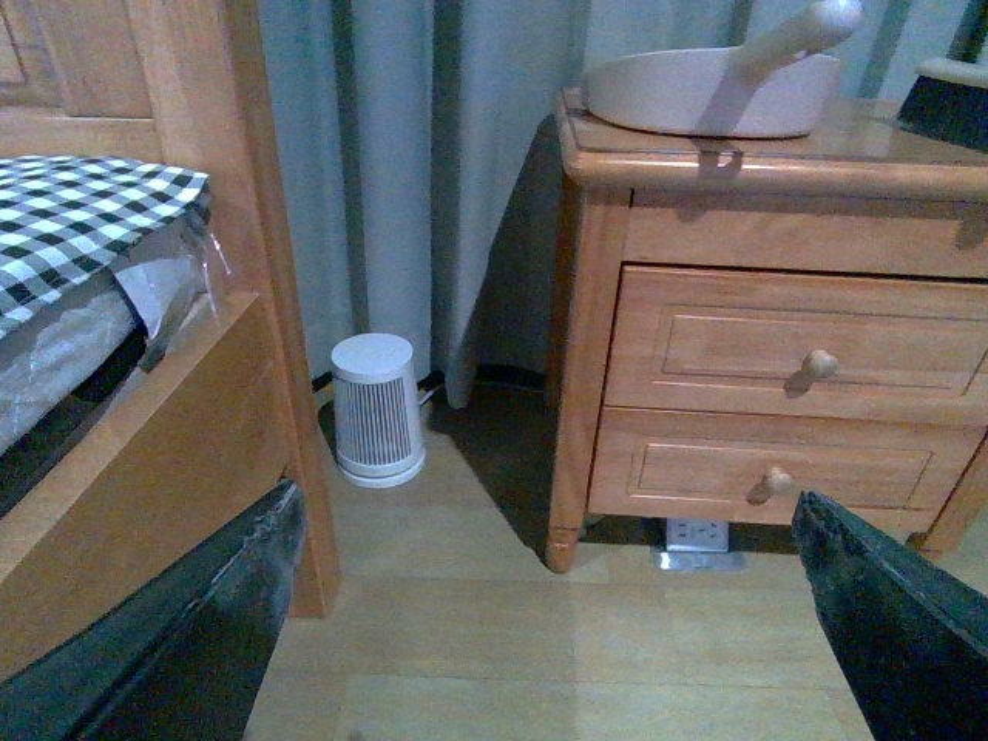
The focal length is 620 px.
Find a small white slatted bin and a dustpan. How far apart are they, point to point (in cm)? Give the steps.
Small white slatted bin: pixel (375, 411), depth: about 84.6 cm
Dustpan: pixel (710, 85), depth: about 50.6 cm
Gap in the image plane: about 44.5 cm
Depth gap = 84.6 - 50.6 = 34.0 cm
Distance = sqrt(gap in the image plane^2 + depth gap^2) = sqrt(44.5^2 + 34.0^2) = 56.0 cm
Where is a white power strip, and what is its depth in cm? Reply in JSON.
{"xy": [698, 537], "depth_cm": 79.5}
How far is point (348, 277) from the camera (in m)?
0.96
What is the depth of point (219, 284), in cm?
45.9
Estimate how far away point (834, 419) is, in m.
0.61
